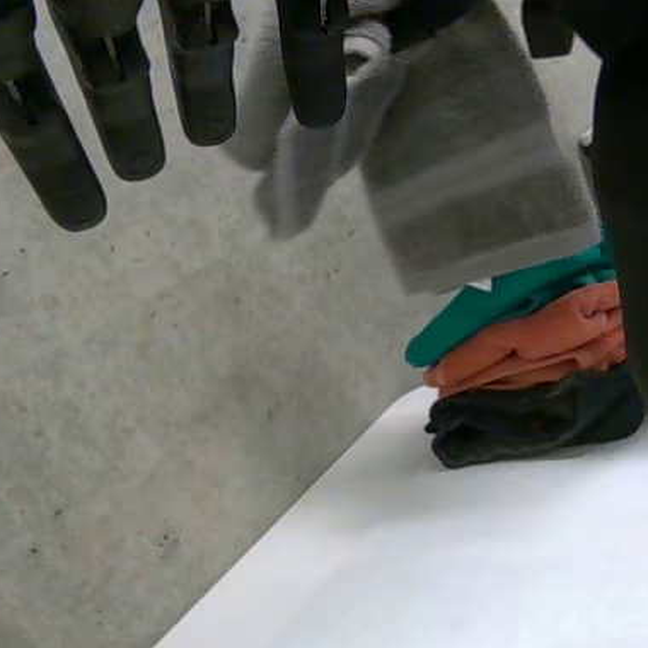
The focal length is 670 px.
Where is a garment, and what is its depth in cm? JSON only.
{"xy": [476, 427], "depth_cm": 63.8}
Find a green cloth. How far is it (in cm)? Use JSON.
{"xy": [519, 292], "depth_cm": 61.0}
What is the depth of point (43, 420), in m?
0.65
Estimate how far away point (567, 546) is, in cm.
47.6
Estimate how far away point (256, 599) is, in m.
0.65
